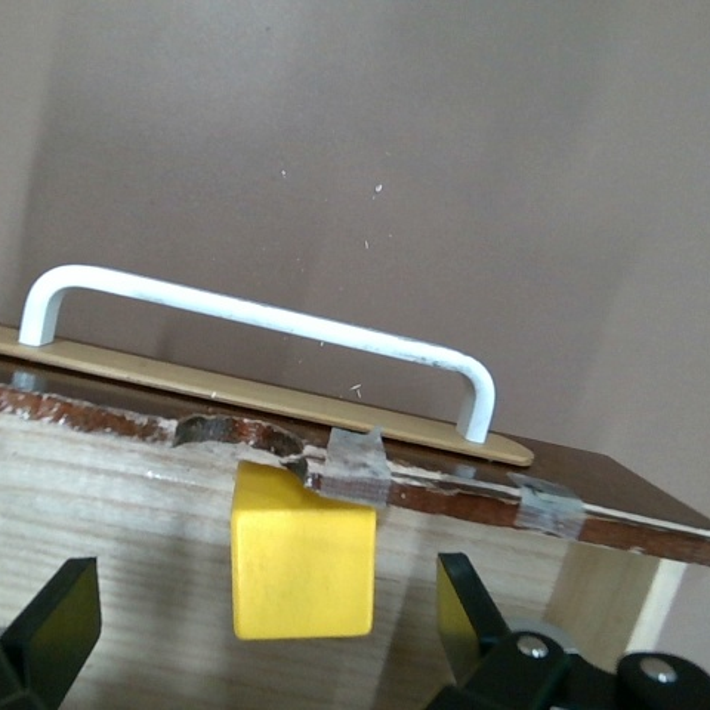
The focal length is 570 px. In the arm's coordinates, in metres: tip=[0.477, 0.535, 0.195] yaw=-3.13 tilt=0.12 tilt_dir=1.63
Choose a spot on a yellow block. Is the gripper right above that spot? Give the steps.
Yellow block: pixel (301, 546)
Going straight down, the gripper lands at: (272, 523)
Gap right in the picture ≈ 0.009 m
Gap up in the picture ≈ -0.009 m
Picture right, in the arm's axes = (cos(yaw), sin(yaw)) = (cos(-3.13), sin(-3.13)) = (-1.000, -0.012)
Picture up, in the arm's axes = (-sin(yaw), cos(yaw)) = (0.012, -1.000)
Move = gap right * picture right + gap up * picture up = 0.009 * (-1.000, -0.012) + (-0.009) * (0.012, -1.000) = (-0.009, 0.009) m
New position = tip + move = (0.477, 0.535) + (-0.009, 0.009) = (0.468, 0.544) m
Length of the move = sqrt((-0.009)^2 + 0.009^2) = 0.013 m
Lined up (within 0.02 m)? 0.013 < 0.02, so yes
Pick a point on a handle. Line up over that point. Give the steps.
Handle: pixel (42, 306)
Going straight down, the gripper lands at: (272, 523)
Gap right in the picture ≈ -0.075 m
Gap up in the picture ≈ 0.069 m
Picture right, in the arm's axes = (cos(yaw), sin(yaw)) = (cos(-3.13), sin(-3.13)) = (-1.000, -0.012)
Picture up, in the arm's axes = (-sin(yaw), cos(yaw)) = (0.012, -1.000)
Move = gap right * picture right + gap up * picture up = -0.075 * (-1.000, -0.012) + 0.069 * (0.012, -1.000) = (0.076, -0.068) m
New position = tip + move = (0.477, 0.535) + (0.076, -0.068) = (0.553, 0.467) m
Length of the move = sqrt(0.076^2 + (-0.068)^2) = 0.102 m
Lined up to begin with (within 0.02 m)? 0.102 >= 0.02, so no
